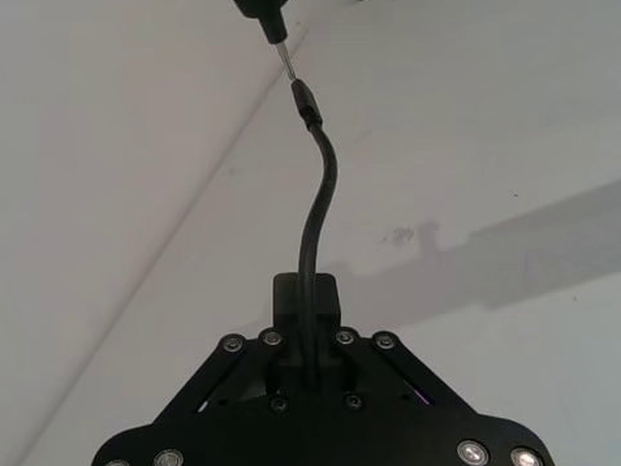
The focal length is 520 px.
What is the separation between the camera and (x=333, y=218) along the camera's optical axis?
1.498 feet

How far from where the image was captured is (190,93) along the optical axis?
0.66 meters

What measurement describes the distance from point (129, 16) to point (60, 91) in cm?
13.4

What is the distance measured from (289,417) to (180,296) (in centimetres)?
41.8

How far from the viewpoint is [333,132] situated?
57.1cm

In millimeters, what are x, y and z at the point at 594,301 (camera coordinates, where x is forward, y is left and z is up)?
(279, -153, -37)

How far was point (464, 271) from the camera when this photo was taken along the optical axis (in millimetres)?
340

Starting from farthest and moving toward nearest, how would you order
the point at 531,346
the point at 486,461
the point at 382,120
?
the point at 382,120 → the point at 531,346 → the point at 486,461

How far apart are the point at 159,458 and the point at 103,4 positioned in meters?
0.58

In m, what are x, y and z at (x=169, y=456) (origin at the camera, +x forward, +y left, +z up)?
(0.099, 0.028, -0.045)

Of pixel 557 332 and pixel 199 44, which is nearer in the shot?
pixel 557 332

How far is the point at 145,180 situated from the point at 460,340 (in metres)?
0.42

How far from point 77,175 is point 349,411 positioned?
495mm

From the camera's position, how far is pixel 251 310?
42.9 centimetres

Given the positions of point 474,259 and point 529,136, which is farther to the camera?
point 529,136

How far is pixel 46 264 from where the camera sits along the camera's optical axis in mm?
495

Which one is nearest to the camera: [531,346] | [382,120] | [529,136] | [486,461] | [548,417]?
[486,461]

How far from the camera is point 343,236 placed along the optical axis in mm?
432

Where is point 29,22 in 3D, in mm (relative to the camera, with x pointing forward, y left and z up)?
(491, 272, 203)

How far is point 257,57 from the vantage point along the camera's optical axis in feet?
2.52

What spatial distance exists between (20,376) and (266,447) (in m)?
0.46

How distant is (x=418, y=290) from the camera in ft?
1.14

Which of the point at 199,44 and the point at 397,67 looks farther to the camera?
the point at 199,44
